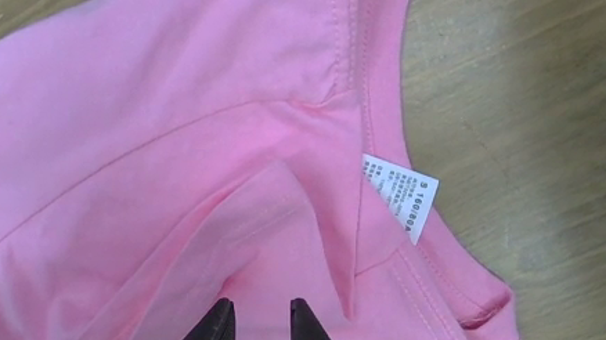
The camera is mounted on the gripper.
Query: Swinging the camera left or right would put the white tag at (x=408, y=190) closer to the centre of view. Which is it?
Result: Right.
Query: Is the pixel column number of the white tag at (x=408, y=190) lower than that of the image's centre column?
Result: No.
